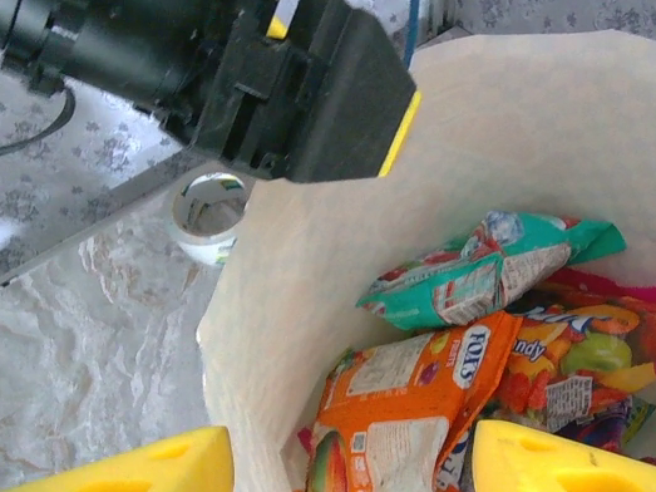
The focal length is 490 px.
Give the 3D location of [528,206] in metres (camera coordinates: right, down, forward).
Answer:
(0.152, -0.030, 0.365)

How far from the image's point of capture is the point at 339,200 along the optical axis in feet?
0.941

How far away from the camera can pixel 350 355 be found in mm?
378

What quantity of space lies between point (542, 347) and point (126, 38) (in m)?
0.241

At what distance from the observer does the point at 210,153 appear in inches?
5.86

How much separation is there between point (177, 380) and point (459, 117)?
344 mm

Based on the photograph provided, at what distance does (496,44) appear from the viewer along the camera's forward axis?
0.244m

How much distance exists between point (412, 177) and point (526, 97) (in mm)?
80

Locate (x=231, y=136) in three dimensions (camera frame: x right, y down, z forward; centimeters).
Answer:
(-3.0, -3.4, 15.7)

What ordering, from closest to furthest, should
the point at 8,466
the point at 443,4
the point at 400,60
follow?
the point at 400,60 → the point at 8,466 → the point at 443,4

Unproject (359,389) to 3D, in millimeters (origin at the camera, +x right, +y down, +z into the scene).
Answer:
(21, 95, 321)

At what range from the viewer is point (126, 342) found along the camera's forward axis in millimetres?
488

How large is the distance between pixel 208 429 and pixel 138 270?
479 millimetres

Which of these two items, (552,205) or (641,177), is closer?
(641,177)

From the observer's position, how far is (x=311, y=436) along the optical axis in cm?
34.7

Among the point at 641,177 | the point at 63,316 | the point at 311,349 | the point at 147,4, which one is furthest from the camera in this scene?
the point at 63,316

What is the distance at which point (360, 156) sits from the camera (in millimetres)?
176

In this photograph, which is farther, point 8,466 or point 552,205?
point 8,466

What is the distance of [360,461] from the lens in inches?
11.34

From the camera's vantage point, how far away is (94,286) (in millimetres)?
528

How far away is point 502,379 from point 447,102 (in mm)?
161

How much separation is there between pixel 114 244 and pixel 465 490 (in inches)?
17.76

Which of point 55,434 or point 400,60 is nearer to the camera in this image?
point 400,60
